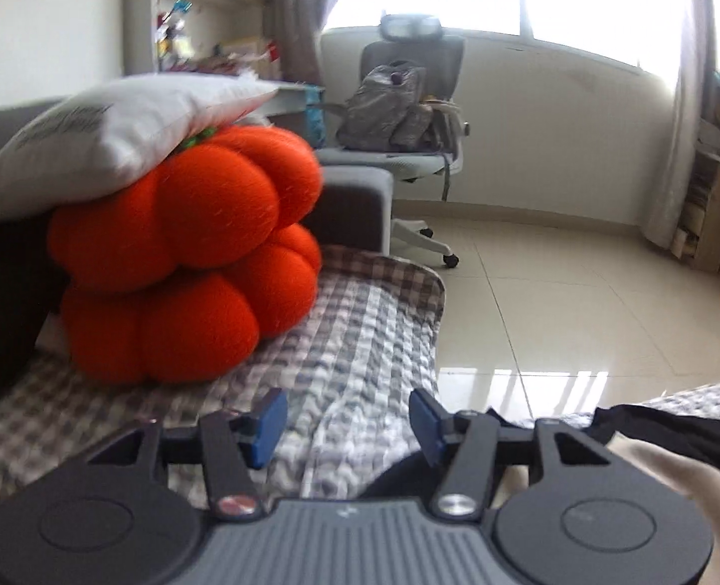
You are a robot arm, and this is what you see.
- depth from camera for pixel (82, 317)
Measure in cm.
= 35.2
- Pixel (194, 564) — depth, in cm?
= 4.3
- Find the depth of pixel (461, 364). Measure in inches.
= 40.5
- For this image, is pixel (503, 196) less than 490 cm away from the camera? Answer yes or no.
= yes
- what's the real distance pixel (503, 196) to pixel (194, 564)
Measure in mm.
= 2292
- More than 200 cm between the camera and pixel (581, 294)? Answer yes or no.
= no
